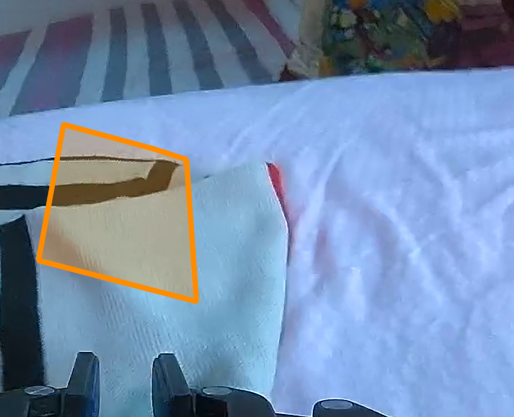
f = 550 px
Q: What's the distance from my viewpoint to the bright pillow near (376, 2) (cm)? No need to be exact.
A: 107 cm
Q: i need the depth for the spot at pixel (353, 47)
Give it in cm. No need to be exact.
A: 111 cm
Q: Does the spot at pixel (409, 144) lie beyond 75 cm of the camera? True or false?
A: False
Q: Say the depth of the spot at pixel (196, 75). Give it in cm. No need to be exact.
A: 110 cm
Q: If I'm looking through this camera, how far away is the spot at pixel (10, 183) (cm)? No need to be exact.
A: 29 cm
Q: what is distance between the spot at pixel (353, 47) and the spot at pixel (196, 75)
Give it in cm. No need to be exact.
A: 34 cm
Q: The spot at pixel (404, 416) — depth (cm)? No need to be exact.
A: 17 cm
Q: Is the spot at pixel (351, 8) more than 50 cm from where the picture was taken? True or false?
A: True
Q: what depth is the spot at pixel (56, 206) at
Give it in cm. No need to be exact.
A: 26 cm
